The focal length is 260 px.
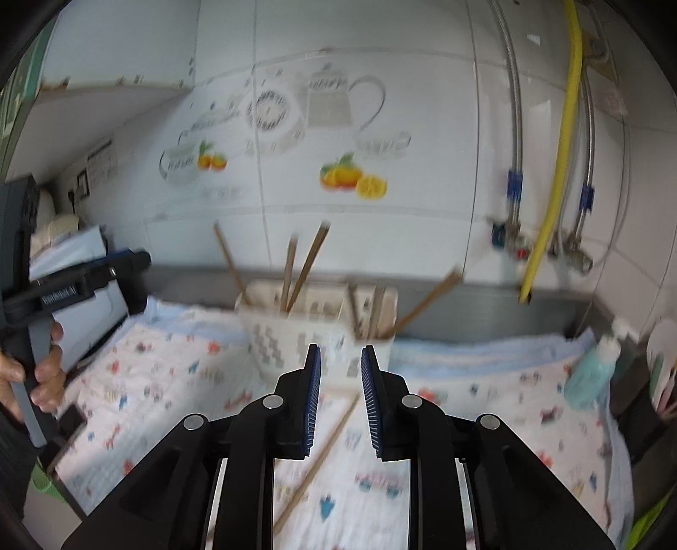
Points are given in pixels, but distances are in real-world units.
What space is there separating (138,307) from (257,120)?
56.8cm

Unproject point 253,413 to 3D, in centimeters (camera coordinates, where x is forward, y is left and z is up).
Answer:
(6.9, 2.5, -3.8)

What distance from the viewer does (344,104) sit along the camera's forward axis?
0.982 ft

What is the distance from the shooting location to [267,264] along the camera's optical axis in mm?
457

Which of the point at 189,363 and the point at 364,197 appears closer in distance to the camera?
the point at 364,197

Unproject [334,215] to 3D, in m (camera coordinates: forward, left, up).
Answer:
(0.390, 0.006, 0.110)

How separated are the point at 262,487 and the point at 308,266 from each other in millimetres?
284

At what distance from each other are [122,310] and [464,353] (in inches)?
30.91

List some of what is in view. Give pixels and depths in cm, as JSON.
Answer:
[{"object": "cloth", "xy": [516, 403], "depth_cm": 29.6}, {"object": "loose chopstick", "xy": [317, 464], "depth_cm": 25.6}]

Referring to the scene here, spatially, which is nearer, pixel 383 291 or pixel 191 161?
pixel 383 291

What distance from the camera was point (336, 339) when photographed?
0.959 ft

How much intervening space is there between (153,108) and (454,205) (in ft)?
1.925

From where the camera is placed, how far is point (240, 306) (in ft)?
1.014

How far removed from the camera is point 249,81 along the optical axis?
0.965 ft

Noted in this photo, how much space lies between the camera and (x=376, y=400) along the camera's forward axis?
0.081m

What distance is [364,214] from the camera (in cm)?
37.9

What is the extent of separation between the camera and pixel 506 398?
0.308 metres

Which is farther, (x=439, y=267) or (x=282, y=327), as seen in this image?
(x=439, y=267)
